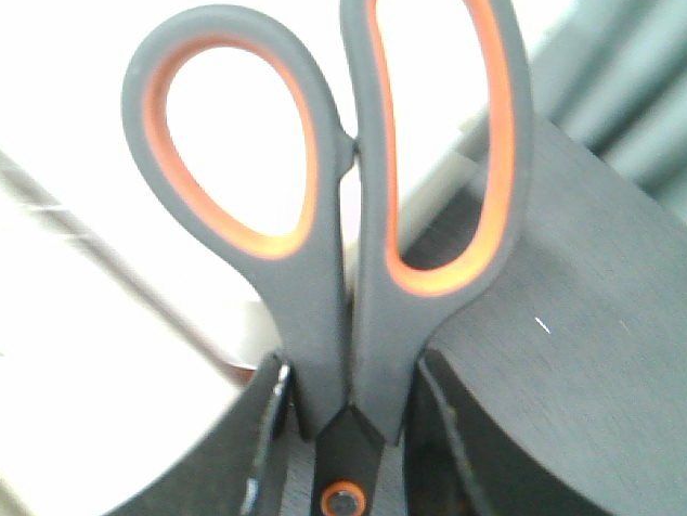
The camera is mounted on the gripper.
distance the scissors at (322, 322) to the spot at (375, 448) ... 0.03 metres
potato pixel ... Not in frame
